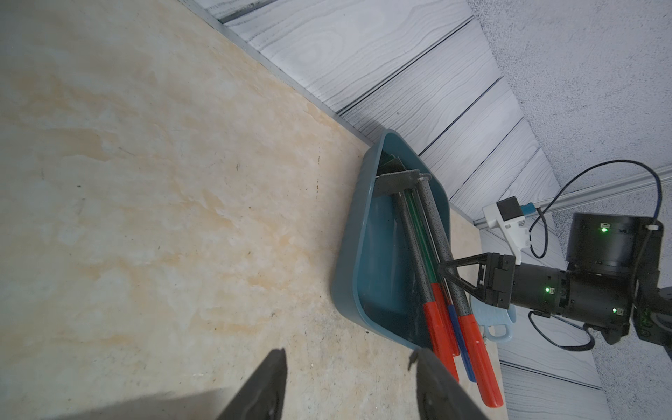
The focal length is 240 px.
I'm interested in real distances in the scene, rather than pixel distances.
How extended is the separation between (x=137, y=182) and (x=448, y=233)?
0.497 meters

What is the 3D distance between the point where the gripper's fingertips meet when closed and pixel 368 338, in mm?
308

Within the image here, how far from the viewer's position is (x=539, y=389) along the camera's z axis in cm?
62.2

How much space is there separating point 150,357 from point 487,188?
781 mm

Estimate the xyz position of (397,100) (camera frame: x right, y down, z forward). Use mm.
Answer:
(104, -223, 460)

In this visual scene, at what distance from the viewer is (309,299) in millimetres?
323

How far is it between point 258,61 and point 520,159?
61.1cm

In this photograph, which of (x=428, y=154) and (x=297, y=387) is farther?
(x=428, y=154)

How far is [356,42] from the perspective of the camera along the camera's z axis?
37.7cm

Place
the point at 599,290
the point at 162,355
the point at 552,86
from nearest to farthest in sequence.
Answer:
1. the point at 162,355
2. the point at 599,290
3. the point at 552,86

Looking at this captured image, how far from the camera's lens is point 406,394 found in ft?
1.318

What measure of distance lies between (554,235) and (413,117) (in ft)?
1.858

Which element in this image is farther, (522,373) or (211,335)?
(522,373)

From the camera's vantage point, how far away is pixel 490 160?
589 mm

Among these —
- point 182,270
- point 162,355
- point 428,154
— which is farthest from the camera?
point 428,154

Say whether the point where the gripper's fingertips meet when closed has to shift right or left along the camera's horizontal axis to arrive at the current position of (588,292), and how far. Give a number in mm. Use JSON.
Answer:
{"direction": "right", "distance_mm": 275}

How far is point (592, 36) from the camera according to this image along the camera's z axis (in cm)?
35.6

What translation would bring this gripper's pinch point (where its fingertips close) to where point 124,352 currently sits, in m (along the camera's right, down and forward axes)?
(-0.184, 0.050, 0.100)

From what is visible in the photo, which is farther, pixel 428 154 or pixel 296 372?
pixel 428 154

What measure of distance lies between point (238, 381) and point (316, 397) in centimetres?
10.4

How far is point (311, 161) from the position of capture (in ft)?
1.274

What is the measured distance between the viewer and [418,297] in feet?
1.512

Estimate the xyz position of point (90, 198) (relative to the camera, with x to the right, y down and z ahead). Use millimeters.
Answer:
(-221, -20, 205)

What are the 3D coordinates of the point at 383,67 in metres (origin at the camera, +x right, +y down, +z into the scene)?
(0.068, -0.253, 0.409)

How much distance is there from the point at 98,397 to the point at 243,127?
287 millimetres

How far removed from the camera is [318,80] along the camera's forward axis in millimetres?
427

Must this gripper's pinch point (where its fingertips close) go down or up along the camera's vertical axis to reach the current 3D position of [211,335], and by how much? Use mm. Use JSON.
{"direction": "down", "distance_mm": 57}
